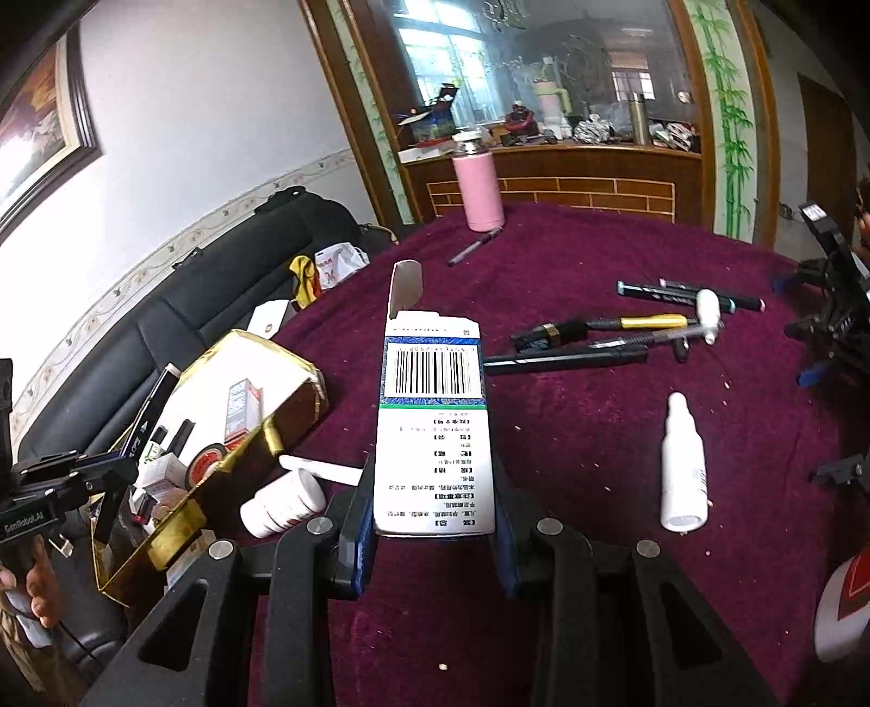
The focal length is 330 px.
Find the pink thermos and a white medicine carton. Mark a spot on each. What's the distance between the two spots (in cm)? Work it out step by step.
Pink thermos: pixel (479, 185), depth: about 49.2 cm
White medicine carton: pixel (433, 430), depth: about 10.1 cm
Difference in the image plane: about 34.6 cm
Depth difference = 49.2 - 10.1 = 39.1 cm
Straight-line distance = sqrt(difference in the image plane^2 + depth difference^2) = sqrt(34.6^2 + 39.1^2) = 52.2 cm
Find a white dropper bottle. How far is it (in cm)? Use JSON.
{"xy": [683, 479], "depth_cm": 14.6}
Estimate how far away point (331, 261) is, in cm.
114.8
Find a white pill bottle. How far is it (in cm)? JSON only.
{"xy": [283, 503], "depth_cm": 20.4}
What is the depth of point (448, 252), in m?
0.51
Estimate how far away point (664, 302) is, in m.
0.30
